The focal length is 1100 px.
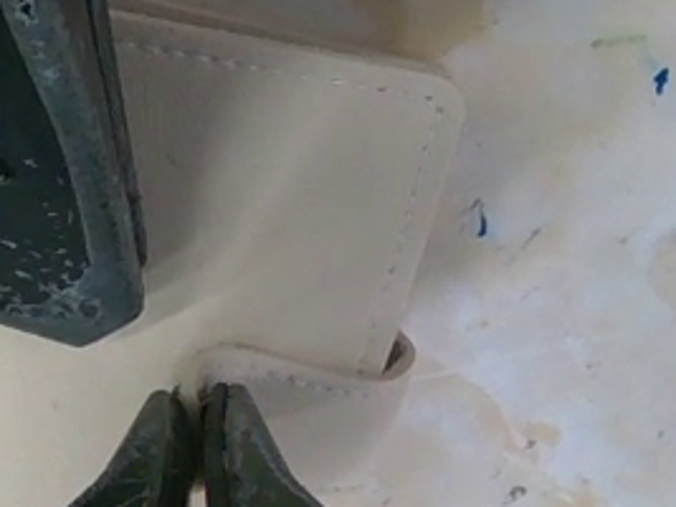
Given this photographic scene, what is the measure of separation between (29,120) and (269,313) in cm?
5.6

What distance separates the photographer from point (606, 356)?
0.19 meters

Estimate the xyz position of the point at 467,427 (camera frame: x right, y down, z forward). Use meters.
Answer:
(0.022, 0.030, 0.193)

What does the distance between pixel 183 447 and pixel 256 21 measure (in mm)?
66

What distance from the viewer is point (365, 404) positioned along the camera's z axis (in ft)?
0.51

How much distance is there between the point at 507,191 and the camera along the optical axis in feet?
0.57

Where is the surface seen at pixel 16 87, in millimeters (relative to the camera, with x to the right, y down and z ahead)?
(-28, -15, 94)

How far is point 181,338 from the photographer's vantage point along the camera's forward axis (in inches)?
5.79

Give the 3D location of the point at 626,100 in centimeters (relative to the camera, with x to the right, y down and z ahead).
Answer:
(4.3, -2.3, 17.1)

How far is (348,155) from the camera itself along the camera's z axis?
139 millimetres

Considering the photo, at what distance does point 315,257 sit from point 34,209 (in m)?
0.04

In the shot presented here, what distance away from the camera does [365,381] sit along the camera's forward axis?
0.498ft

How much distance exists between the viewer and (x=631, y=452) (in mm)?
200

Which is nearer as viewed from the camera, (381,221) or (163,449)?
(163,449)

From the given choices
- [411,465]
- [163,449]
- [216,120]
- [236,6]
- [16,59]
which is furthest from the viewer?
[411,465]

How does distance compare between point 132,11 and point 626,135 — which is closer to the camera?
point 132,11

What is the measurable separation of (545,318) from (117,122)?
0.10 metres

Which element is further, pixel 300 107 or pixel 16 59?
pixel 300 107

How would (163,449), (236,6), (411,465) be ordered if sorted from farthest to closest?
(411,465), (236,6), (163,449)

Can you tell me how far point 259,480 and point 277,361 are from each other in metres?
0.04

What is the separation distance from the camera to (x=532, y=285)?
0.599ft

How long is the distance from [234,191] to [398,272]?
0.96 inches

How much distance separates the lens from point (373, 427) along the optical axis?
15.7cm
